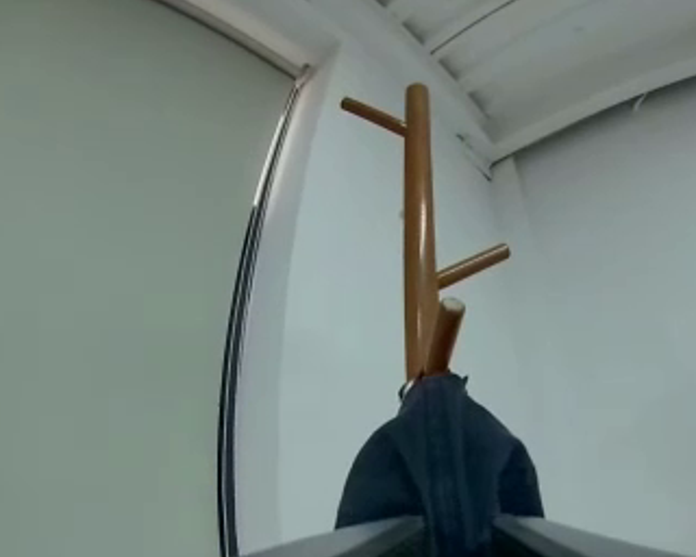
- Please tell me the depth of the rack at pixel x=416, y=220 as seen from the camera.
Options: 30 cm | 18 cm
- 30 cm
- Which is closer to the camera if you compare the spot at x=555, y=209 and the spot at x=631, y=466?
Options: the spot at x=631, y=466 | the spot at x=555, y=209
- the spot at x=631, y=466
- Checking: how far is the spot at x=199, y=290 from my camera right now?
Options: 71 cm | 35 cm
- 71 cm
